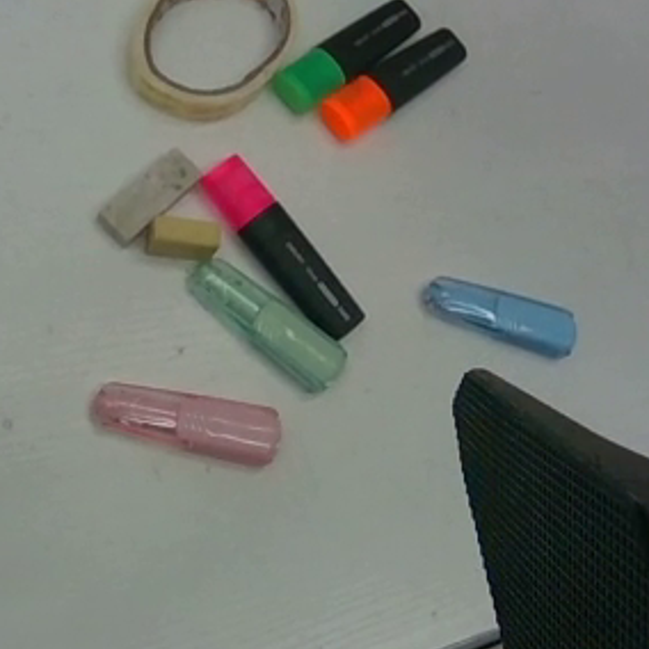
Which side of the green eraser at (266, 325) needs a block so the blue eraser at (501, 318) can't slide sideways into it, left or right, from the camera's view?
right

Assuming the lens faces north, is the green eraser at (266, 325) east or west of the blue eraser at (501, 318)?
west

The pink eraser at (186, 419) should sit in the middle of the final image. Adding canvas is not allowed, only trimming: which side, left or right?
right

